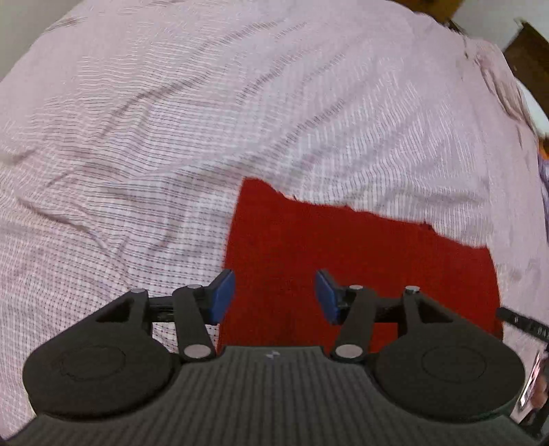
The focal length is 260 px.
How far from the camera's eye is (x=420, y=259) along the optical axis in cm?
33.7

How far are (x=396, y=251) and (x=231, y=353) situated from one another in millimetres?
325

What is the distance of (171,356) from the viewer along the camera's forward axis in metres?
0.059

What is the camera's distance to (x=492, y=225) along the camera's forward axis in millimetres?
405

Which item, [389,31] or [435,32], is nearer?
[389,31]

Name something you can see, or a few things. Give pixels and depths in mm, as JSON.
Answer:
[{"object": "pink checked bed sheet", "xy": [171, 137], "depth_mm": 316}, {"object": "red knitted garment", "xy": [360, 254], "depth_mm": 319}]

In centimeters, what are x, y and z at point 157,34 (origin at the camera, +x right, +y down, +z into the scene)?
(-22.6, -36.6, 37.7)

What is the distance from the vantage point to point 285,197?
321mm

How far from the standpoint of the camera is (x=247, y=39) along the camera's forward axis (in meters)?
0.415

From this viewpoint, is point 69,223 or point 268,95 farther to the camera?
point 268,95

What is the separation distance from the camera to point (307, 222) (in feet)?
1.031

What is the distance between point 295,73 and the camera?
0.403 meters

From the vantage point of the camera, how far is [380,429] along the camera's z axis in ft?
0.117

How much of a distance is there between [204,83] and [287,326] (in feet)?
1.185

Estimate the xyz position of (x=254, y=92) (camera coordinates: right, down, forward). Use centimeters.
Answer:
(-2.9, -19.9, 36.9)

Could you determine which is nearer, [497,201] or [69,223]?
[69,223]

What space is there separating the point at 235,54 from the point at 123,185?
0.986ft

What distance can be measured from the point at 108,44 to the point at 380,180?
1.861 ft
